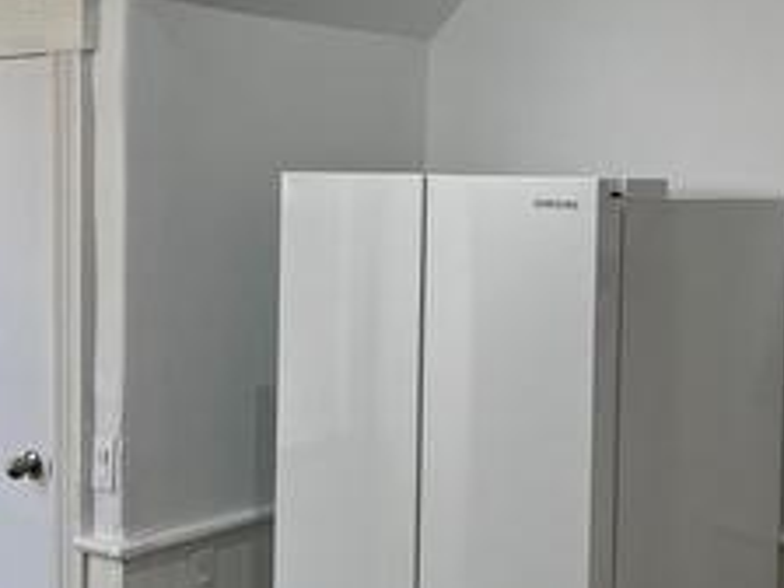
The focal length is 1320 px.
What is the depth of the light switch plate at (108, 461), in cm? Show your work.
Endpoints: (107, 434), (105, 494)
True size ≈ 12.6 cm
Apparent size = √((107 − 105)² + (494 − 434)²) = 60 px
Depth = focal length × true size / apparent size = 1320 × 12.6 / 60 = 277.2 cm
